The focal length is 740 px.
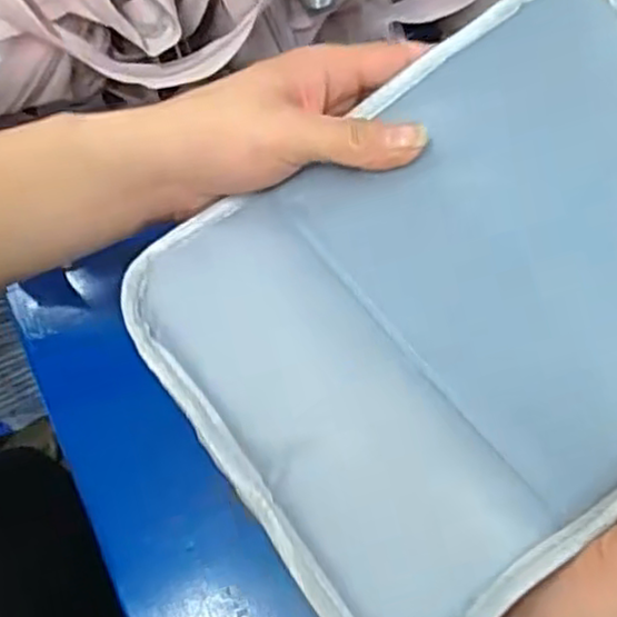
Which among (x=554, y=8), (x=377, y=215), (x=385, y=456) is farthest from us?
(x=554, y=8)

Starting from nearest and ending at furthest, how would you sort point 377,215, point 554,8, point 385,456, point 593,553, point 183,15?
point 593,553 < point 385,456 < point 377,215 < point 554,8 < point 183,15

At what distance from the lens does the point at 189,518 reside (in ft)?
1.392

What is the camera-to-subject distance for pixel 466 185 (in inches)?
13.25

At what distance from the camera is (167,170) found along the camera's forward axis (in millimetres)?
349

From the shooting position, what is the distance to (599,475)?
260 mm

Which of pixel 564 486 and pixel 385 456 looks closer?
pixel 564 486

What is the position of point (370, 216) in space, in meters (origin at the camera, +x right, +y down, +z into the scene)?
(0.029, -0.041, 0.337)

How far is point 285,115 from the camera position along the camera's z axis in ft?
1.095

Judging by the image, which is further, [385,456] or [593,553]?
[385,456]

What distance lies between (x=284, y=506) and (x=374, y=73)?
21.0cm

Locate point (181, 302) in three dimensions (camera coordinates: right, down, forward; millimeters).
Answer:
(-56, -1, 342)

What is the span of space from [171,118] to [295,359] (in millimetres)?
122

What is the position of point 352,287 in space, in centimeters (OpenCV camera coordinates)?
(2.0, -0.8, 31.9)

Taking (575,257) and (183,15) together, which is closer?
(575,257)

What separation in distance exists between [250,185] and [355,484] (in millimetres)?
148

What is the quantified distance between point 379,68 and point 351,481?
200 millimetres

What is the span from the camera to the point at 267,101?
0.338 metres

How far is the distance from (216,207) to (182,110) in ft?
0.147

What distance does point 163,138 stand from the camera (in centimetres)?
34.5

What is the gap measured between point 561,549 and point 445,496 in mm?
49

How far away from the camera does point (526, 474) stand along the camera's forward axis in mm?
267

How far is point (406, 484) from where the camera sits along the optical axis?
0.287 meters
